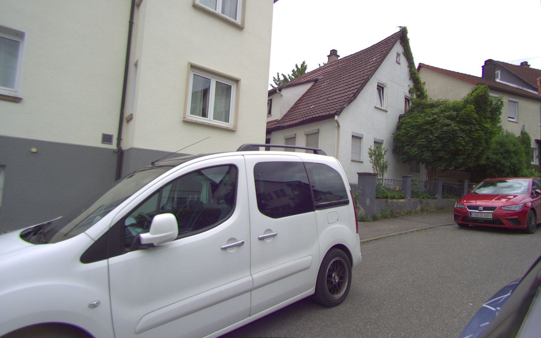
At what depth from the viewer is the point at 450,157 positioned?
11.6 metres

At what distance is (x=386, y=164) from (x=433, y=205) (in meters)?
2.96

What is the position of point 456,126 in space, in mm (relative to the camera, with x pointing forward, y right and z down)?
(10952, 7424, -1496)

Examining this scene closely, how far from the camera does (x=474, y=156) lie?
1159 centimetres

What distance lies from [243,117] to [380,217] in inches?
232

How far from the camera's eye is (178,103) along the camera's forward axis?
6781 mm

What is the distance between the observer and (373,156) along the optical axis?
12453 millimetres

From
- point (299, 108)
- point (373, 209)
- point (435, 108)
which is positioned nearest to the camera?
point (373, 209)

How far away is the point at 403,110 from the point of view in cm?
1387

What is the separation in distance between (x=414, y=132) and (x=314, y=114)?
169 inches

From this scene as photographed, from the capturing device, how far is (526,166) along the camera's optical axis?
14.0m

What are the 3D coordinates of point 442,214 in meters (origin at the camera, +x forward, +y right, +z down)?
(10.41, 6.55, 1.75)

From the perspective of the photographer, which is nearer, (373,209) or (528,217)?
(528,217)

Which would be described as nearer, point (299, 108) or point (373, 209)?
point (373, 209)

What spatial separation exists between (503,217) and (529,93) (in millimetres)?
14830

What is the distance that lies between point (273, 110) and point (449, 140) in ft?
28.0

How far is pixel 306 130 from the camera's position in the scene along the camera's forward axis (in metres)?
12.5

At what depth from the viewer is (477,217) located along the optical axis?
772 cm

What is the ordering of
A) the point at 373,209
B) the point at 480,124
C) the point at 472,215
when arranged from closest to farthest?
the point at 472,215
the point at 373,209
the point at 480,124

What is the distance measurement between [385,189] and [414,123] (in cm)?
376

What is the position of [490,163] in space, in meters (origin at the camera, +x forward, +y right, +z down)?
(13.96, 11.14, -0.13)

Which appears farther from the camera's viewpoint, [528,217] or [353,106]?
[353,106]

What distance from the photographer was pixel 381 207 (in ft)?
33.0
